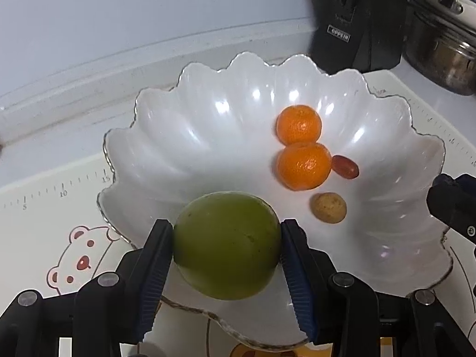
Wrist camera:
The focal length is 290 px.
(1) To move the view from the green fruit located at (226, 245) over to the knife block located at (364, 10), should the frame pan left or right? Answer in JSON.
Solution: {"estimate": "right"}
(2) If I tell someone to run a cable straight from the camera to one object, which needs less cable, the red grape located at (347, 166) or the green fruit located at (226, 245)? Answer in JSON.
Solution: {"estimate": "the green fruit"}
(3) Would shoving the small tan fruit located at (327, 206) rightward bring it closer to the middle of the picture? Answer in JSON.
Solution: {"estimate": "no"}
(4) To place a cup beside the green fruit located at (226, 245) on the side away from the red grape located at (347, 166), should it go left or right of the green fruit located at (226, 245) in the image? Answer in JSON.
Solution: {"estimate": "left"}
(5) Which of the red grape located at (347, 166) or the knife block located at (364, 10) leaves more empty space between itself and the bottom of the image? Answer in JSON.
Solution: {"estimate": "the knife block"}
